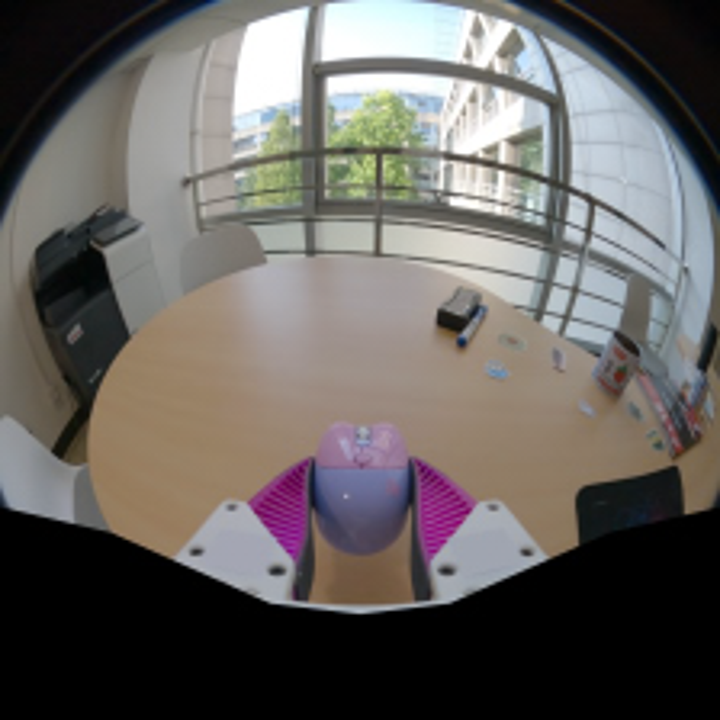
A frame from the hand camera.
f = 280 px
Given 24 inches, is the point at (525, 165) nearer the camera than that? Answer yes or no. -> no
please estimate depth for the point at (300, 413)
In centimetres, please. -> 30.1
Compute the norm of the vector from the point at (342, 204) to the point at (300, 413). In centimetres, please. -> 156.5
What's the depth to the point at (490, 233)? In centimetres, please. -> 138.4
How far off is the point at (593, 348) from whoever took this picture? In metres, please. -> 1.588
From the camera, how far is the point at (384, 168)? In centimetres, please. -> 125.4
